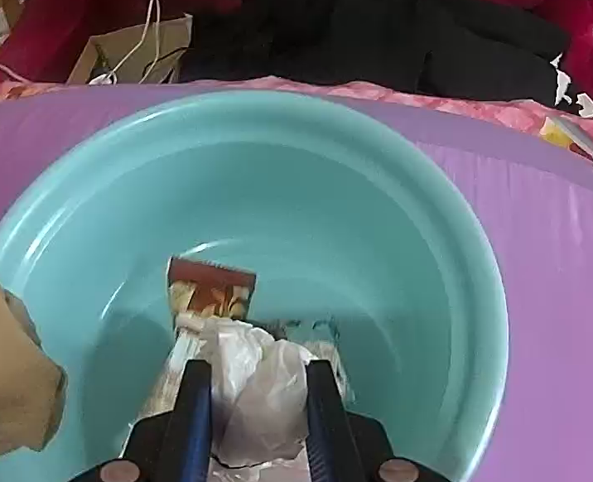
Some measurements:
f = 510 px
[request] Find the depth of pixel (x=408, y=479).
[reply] About 7.8 cm.
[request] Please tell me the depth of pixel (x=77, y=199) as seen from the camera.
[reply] About 28.3 cm.
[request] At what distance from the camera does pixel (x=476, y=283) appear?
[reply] About 22.2 cm.
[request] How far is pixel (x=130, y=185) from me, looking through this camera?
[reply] About 30.0 cm.
